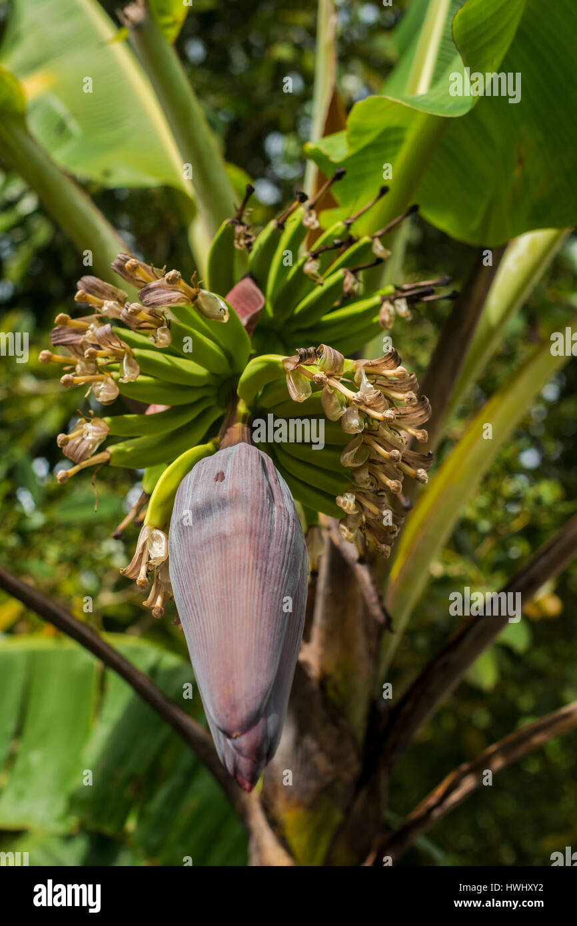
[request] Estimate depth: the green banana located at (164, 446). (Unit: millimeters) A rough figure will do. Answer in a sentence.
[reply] I'd say 984 millimetres.
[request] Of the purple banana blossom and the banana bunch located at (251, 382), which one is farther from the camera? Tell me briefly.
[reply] Looks like the banana bunch.
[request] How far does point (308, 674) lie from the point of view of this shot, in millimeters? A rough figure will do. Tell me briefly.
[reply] About 1168 millimetres from the camera.
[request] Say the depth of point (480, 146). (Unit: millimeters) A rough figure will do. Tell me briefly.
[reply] 1173 millimetres.
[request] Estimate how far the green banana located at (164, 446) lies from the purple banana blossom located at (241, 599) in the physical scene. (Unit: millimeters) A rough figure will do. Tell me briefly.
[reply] Best guess: 230 millimetres.
